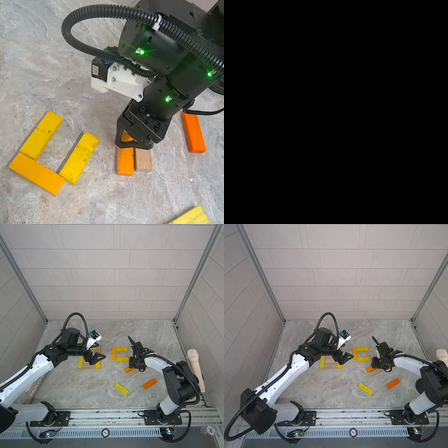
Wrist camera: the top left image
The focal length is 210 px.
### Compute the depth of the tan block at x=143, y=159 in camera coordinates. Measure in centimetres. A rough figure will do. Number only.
38

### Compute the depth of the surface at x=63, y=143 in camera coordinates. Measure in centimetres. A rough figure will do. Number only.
38

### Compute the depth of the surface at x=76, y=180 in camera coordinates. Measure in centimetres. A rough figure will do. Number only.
34

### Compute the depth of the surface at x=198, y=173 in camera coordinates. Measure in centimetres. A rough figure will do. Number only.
39

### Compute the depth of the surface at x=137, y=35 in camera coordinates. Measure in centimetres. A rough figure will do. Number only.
21

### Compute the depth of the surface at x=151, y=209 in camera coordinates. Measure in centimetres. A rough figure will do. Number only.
34

